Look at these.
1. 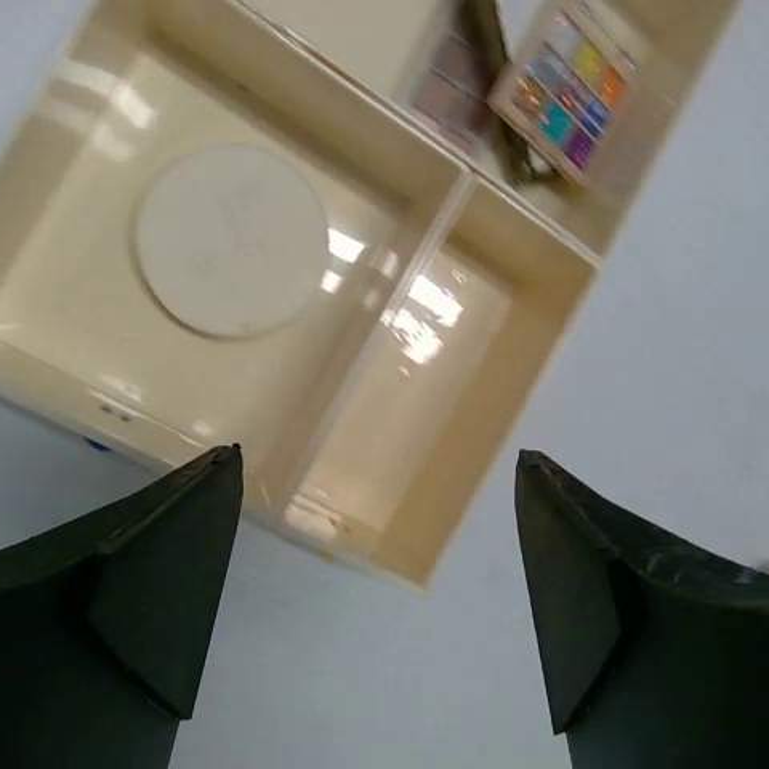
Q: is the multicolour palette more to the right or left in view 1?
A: right
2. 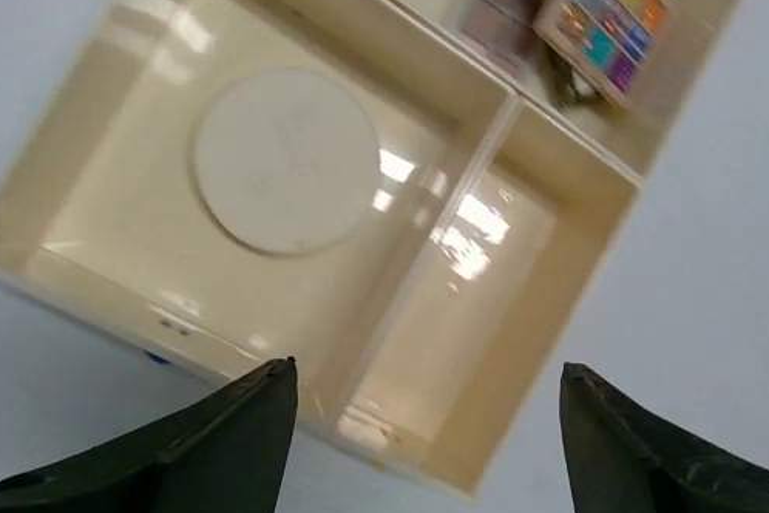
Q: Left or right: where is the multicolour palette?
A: right
